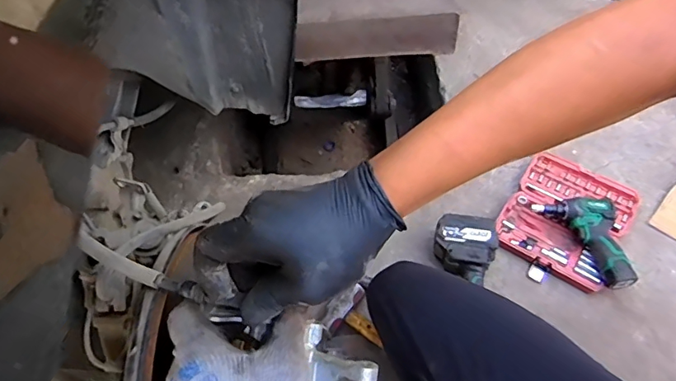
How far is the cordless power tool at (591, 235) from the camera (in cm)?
104.3
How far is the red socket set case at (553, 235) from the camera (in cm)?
111.2
